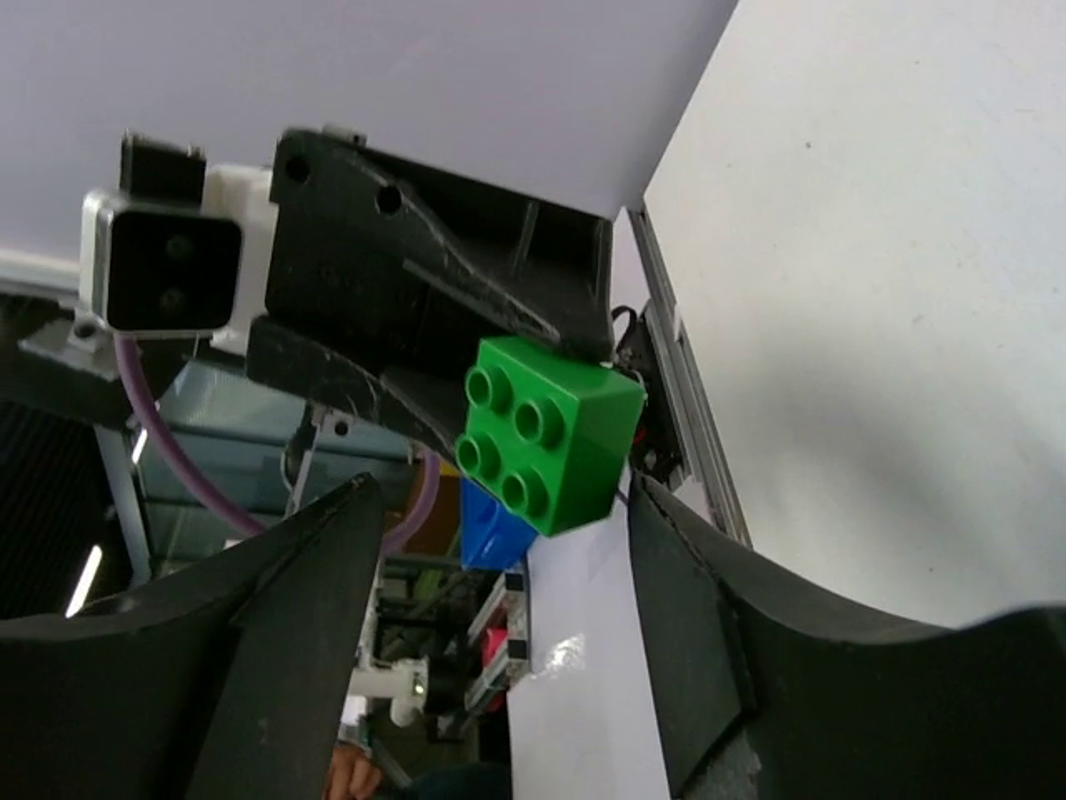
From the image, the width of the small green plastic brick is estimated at 36 mm.
